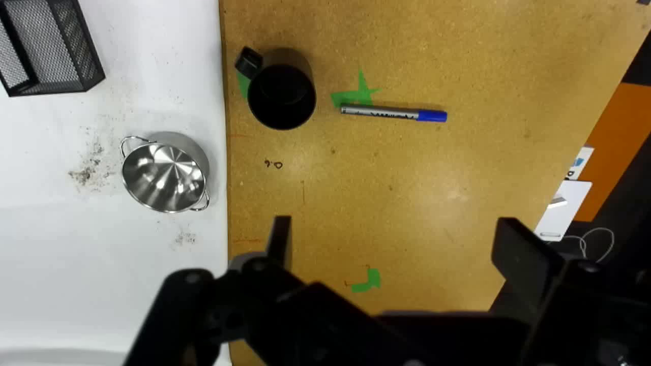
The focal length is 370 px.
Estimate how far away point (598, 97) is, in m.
0.591
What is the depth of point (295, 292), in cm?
9.5
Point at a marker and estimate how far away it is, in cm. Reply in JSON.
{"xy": [421, 115], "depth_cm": 57.9}
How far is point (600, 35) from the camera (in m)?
0.535
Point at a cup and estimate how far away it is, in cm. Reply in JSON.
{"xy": [281, 97], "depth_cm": 52.1}
